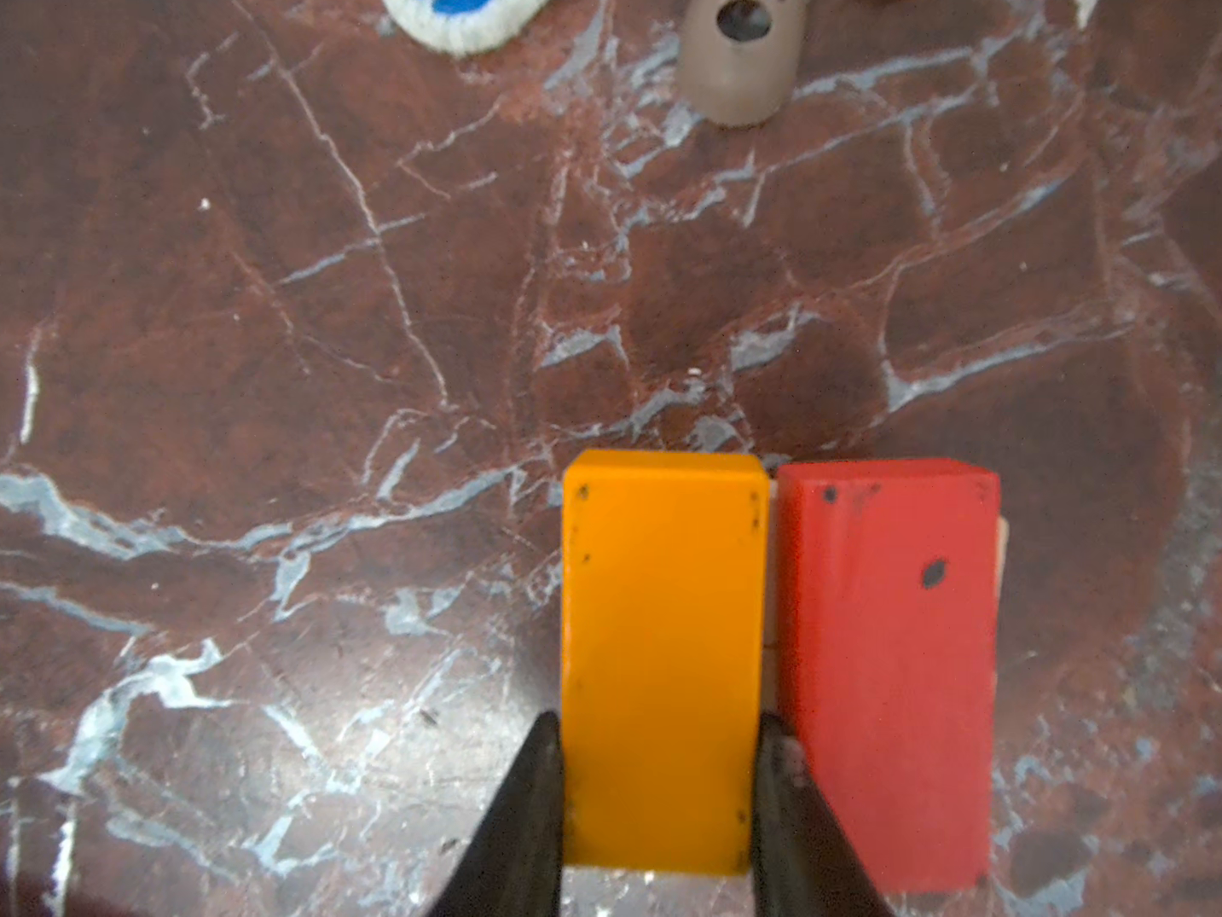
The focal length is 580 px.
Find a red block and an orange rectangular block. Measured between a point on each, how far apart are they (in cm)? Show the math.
Red block: pixel (889, 535), depth ≈ 8.4 cm
Orange rectangular block: pixel (663, 513), depth ≈ 8.0 cm
Difference in the image plane ≈ 3.3 cm
Depth difference = 8.4 - 8.0 = 0.4 cm
Total distance = √(difference in the image plane² + depth difference²) = √(3.3² + 0.4²) = 3.3 cm
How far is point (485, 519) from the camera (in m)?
0.112
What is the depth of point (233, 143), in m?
0.106
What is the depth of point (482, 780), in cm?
11.5
